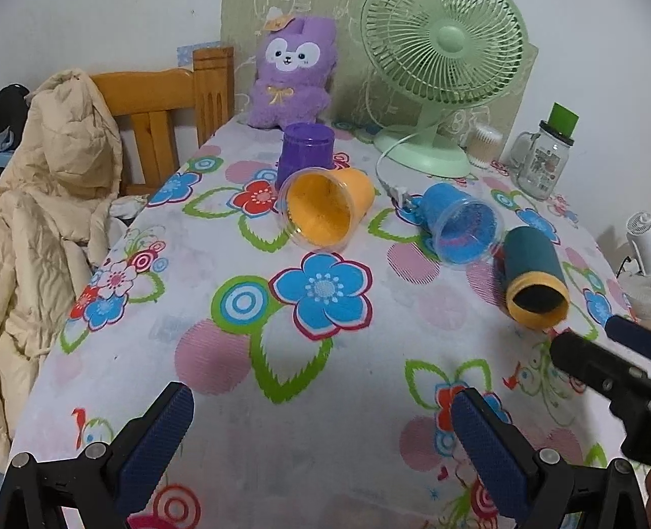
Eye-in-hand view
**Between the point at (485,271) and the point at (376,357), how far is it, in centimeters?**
roughly 17.2 centimeters

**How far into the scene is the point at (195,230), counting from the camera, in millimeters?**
roughly 294 millimeters

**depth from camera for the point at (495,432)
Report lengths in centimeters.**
roughly 7.3 centimeters

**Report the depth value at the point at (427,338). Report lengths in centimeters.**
roughly 23.5 centimeters

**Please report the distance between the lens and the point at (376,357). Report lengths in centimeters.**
roughly 21.8 centimeters

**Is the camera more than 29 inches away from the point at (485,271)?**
no

